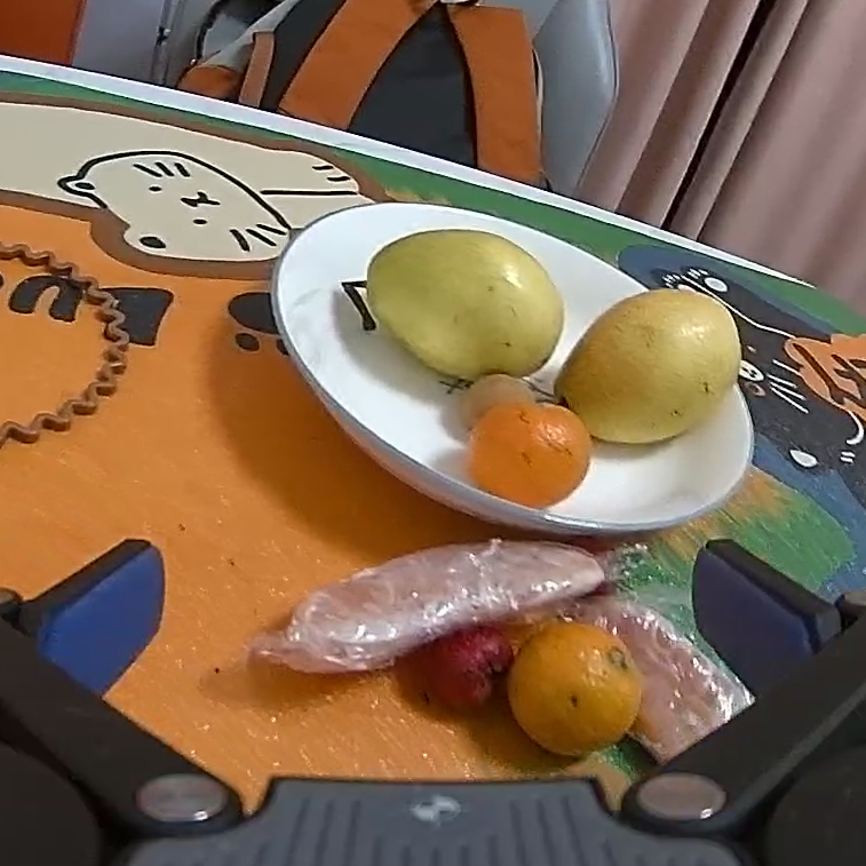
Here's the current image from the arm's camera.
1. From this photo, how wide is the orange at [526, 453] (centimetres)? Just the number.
4.2
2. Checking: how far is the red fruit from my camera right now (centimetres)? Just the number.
22.7
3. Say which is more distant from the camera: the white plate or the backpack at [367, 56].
backpack
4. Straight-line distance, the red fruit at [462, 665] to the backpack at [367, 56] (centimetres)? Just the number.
66.4
